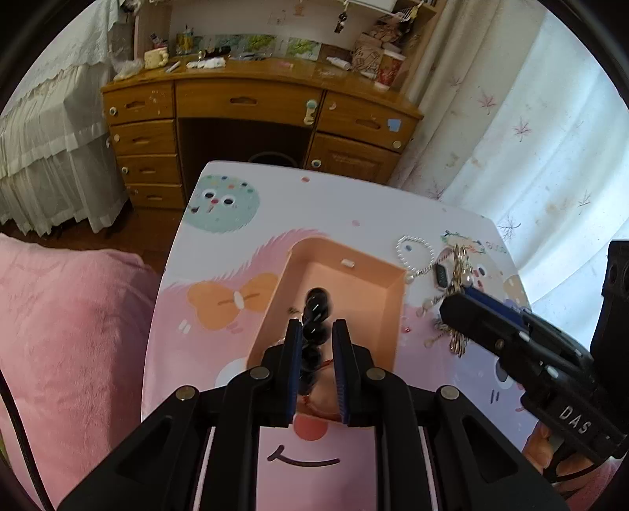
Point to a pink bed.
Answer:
[71,334]

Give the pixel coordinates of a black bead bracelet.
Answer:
(317, 311)

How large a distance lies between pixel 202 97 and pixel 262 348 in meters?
0.79

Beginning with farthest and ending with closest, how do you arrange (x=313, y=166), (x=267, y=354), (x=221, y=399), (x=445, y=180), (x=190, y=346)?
(x=313, y=166) → (x=445, y=180) → (x=190, y=346) → (x=267, y=354) → (x=221, y=399)

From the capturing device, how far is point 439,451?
0.157 ft

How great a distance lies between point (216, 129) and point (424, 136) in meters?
0.89

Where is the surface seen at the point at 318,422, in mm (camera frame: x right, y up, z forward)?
(5, -151, 200)

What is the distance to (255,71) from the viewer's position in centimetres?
54.7

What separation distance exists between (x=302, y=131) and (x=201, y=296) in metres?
0.74

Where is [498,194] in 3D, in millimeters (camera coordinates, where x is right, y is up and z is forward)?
(476, 186, 468)

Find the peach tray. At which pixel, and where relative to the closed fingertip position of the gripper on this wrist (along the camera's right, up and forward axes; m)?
(393,303), offset (0.091, -0.006, 0.131)

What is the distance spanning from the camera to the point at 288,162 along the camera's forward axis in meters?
1.11

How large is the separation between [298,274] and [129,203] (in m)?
1.28

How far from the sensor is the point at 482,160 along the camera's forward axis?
0.43 metres

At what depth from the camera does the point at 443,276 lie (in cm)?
32.8

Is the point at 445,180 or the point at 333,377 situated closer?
the point at 333,377

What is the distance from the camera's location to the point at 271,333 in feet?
0.73

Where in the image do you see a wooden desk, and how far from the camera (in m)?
(256,106), 0.633 m

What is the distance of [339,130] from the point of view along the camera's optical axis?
2.357ft

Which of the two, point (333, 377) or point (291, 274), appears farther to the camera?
point (291, 274)

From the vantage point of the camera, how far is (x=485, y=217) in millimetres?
517
